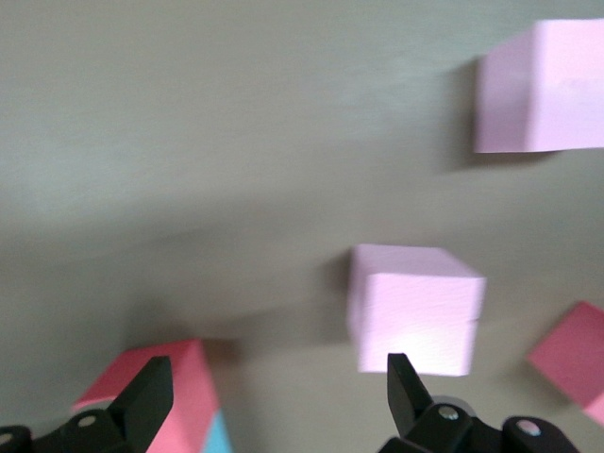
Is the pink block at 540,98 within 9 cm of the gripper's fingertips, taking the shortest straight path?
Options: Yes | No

No

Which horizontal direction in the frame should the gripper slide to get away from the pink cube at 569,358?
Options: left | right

left

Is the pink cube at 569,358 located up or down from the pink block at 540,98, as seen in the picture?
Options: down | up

down

